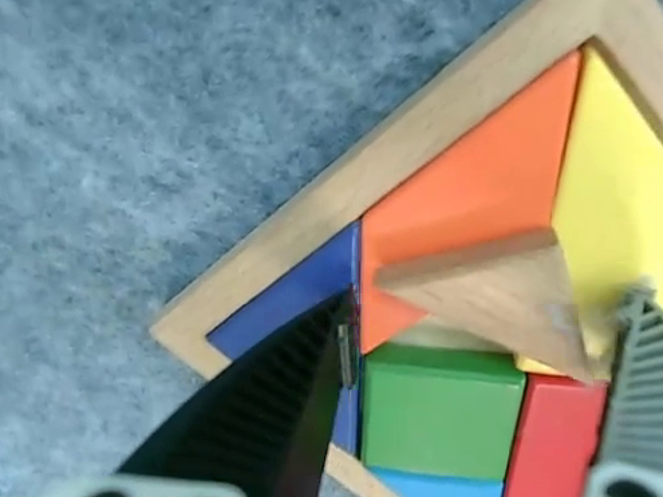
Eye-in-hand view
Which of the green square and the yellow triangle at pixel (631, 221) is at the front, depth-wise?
the yellow triangle
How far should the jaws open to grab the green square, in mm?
35 millimetres
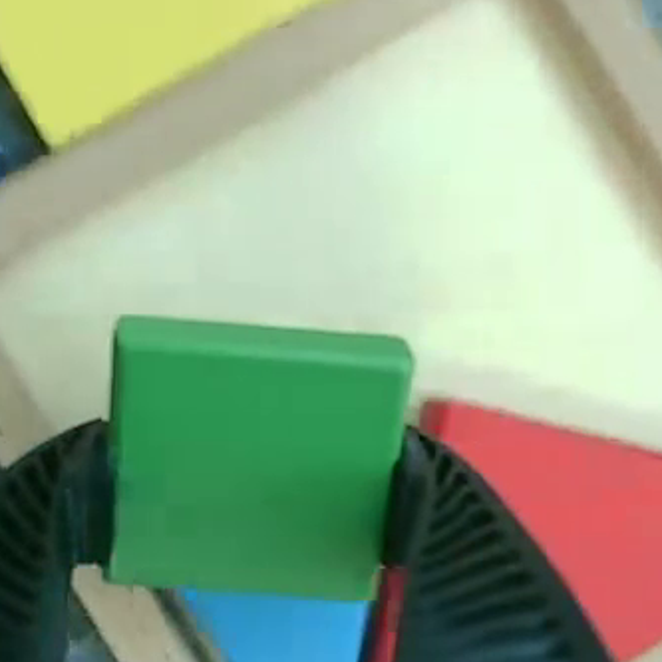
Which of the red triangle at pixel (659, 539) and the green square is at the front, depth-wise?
the green square
